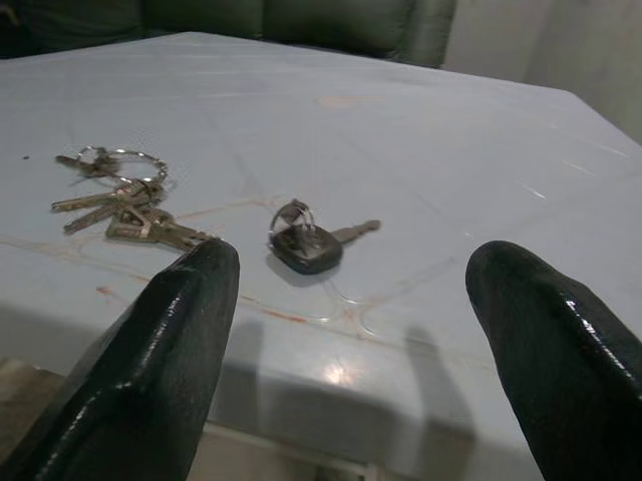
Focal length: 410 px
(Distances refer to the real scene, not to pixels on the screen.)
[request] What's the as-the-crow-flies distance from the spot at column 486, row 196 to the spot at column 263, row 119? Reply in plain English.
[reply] Straight-line distance, the spot at column 486, row 196 to the spot at column 263, row 119: 22.4 centimetres.
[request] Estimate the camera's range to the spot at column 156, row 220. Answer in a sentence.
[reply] The distance from the camera to the spot at column 156, row 220 is 22.1 centimetres.
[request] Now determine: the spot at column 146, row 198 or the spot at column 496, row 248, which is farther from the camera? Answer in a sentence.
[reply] Of the spot at column 146, row 198 and the spot at column 496, row 248, the one farther from the camera is the spot at column 146, row 198.
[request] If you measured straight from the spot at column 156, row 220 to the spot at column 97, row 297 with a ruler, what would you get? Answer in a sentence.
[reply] Going straight from the spot at column 156, row 220 to the spot at column 97, row 297 covers 5.7 centimetres.
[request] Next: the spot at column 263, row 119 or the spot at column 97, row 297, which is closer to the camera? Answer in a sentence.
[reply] Between the spot at column 263, row 119 and the spot at column 97, row 297, the lens is nearest to the spot at column 97, row 297.
